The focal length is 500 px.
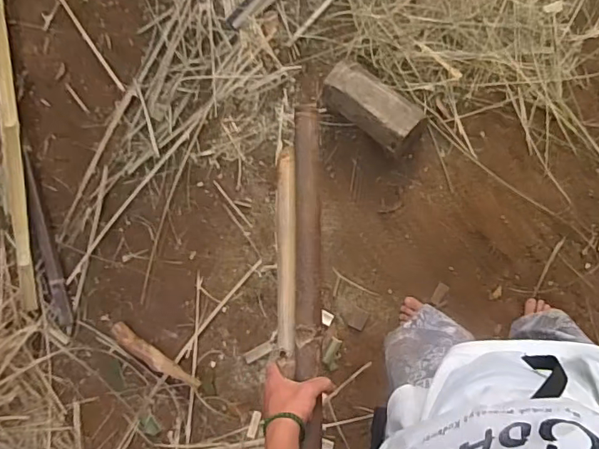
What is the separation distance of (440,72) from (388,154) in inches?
10.89

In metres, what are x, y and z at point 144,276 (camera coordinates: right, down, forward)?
(-0.480, 0.176, 1.686)

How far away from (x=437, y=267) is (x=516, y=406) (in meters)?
1.031

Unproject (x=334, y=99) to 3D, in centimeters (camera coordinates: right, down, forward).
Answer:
(11.3, -35.2, 146.0)

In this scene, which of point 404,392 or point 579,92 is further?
point 579,92

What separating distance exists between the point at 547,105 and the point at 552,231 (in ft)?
1.148

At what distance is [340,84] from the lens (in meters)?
1.414

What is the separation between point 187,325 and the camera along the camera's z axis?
5.361 feet

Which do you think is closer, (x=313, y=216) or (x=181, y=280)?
(x=313, y=216)

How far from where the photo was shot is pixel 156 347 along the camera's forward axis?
1.655 m

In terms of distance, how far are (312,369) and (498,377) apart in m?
0.279

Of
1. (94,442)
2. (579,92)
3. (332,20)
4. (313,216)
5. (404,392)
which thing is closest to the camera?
(404,392)

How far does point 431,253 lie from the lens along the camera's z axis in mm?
1409

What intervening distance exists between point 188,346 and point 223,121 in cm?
71.6

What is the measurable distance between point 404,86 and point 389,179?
0.272 meters

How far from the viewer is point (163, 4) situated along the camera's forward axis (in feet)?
5.641

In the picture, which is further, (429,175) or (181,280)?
(181,280)

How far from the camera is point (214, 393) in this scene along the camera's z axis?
1604 millimetres

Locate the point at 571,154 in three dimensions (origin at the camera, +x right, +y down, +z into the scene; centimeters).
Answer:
(75.3, -19.3, 128.7)

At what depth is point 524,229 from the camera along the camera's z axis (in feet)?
4.307

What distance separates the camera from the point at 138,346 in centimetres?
166.6

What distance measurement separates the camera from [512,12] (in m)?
1.360

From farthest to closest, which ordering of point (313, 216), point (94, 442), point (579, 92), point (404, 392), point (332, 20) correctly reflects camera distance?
point (94, 442)
point (332, 20)
point (579, 92)
point (313, 216)
point (404, 392)
